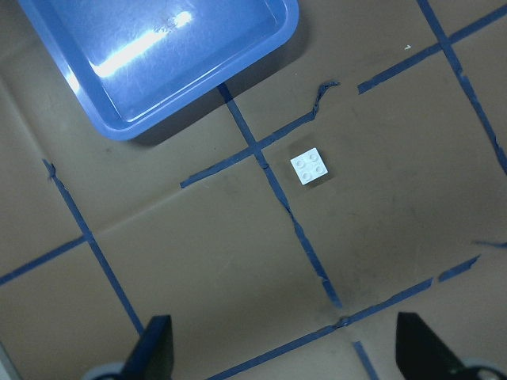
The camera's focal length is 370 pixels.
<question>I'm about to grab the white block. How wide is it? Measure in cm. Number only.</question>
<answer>3.1</answer>
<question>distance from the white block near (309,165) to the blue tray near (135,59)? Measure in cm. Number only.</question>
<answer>24.1</answer>
